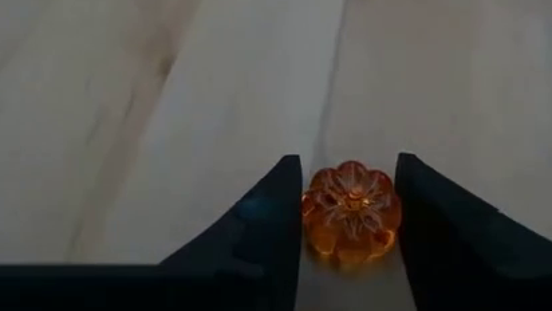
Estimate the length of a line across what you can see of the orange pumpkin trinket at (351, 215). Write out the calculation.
Real size ~ 2.2 cm
Opposite edges: (340, 164), (362, 264)
Size in pixels = sqrt((362 - 340)**2 + (264 - 164)**2) = 102 px
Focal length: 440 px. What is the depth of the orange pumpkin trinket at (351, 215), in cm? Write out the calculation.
Distance from the camera = focal length * real size / size in pixels = 440 * 2.2 / 102 = 9.5 cm
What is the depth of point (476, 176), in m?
0.111
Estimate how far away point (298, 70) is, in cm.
12.4
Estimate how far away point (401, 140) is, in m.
0.115
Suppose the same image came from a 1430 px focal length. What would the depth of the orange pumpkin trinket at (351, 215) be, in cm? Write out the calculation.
Distance from the camera = focal length * real size / size in pixels = 1430 * 2.2 / 102 = 30.8 cm
